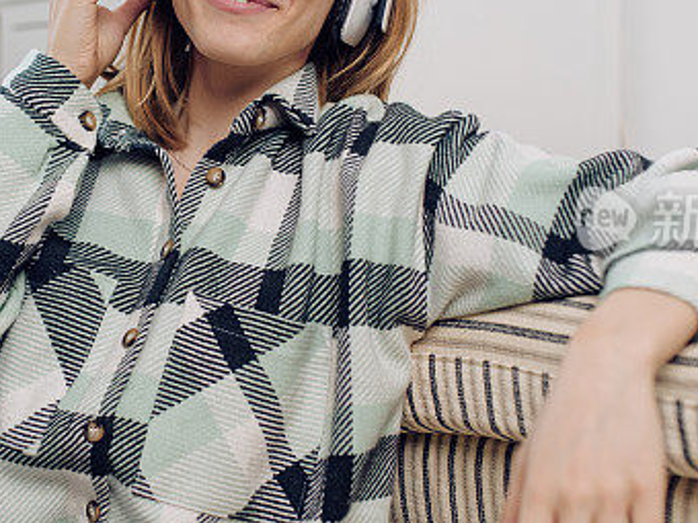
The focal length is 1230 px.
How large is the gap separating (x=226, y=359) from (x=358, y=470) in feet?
0.35

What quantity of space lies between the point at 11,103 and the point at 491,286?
1.11 feet

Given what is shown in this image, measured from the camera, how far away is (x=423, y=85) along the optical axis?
168 centimetres

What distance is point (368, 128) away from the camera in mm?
843

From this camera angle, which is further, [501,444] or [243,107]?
[243,107]

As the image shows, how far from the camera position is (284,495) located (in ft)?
2.42

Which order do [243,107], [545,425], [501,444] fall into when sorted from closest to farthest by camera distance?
[545,425]
[501,444]
[243,107]

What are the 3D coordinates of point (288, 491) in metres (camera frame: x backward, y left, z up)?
(-0.74, 0.04, -0.14)

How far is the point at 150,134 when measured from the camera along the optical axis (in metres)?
0.89

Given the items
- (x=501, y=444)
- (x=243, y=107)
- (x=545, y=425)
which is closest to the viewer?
(x=545, y=425)

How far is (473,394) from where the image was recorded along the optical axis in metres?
0.74

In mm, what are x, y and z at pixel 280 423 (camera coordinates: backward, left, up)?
(-747, 42, -98)

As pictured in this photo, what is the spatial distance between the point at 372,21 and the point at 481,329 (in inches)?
10.5

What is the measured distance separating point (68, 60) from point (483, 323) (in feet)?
1.13

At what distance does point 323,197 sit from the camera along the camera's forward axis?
81cm

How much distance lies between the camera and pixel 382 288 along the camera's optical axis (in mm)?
775

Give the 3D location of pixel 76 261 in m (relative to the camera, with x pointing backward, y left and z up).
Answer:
(-0.82, 0.18, 0.00)

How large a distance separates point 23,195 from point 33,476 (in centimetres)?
18

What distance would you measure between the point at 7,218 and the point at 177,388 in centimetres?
16

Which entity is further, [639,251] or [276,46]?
[276,46]

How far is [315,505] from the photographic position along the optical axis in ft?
2.45

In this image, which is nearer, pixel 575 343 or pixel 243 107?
pixel 575 343

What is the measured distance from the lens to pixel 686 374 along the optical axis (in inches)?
25.5
